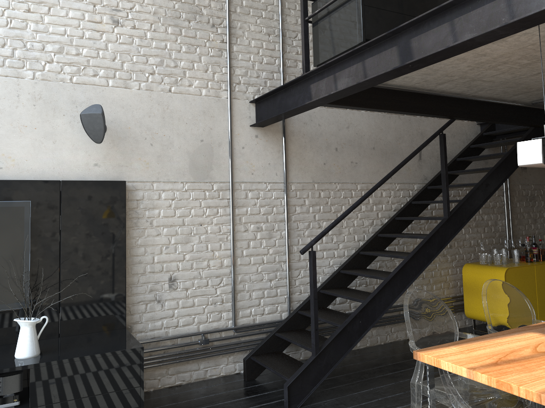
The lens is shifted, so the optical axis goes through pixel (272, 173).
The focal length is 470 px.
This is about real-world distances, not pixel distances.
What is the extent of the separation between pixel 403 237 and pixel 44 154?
127 inches

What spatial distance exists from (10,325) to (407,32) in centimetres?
332

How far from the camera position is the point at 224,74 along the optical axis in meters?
4.41

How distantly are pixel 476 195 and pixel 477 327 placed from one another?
199 cm

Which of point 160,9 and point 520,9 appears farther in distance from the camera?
point 160,9

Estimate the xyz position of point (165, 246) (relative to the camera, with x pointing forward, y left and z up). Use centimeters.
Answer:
(401, 91, -63)

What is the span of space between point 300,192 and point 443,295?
2.26m

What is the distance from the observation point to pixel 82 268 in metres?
3.60

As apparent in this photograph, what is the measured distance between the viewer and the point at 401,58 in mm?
2797

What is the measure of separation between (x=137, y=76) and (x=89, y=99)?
45cm

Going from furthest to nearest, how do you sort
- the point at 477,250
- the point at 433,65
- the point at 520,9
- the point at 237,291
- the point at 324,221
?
the point at 477,250 > the point at 324,221 > the point at 237,291 > the point at 433,65 > the point at 520,9

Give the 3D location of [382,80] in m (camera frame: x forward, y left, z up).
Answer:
(2.99, -0.70, 0.59)

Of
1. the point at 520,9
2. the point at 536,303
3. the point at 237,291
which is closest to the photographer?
the point at 520,9

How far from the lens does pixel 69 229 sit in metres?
3.58

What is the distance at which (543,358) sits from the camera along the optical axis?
85.6 inches

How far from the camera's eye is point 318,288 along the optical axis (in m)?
4.46

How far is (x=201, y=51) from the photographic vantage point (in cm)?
432

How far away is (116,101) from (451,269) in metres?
4.20

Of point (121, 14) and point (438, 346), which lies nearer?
point (438, 346)

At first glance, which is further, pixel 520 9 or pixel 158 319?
pixel 158 319

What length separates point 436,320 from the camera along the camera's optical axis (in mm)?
2819

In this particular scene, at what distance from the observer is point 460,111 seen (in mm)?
4375

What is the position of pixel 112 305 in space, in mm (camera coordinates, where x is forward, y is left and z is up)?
(3685, 1251, -1037)
